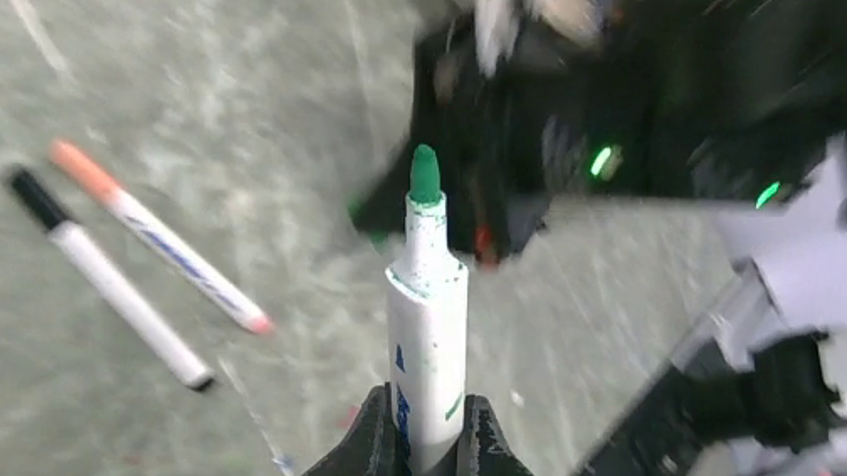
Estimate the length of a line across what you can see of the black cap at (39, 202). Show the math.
Physical size: about 3.0 cm
Edge pixels: (9, 169), (59, 224)
Size in pixels = sqrt((59 - 9)^2 + (224 - 169)^2) = 74 px
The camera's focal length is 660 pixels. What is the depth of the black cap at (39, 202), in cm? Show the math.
Depth = focal length * physical size / size in pixels = 660 * 3.0 / 74 = 26.8 cm
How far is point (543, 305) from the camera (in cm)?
50.5
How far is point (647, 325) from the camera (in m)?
0.60
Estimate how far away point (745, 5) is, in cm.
16.3
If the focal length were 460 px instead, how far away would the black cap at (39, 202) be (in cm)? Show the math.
Depth = focal length * physical size / size in pixels = 460 * 3.0 / 74 = 18.6 cm
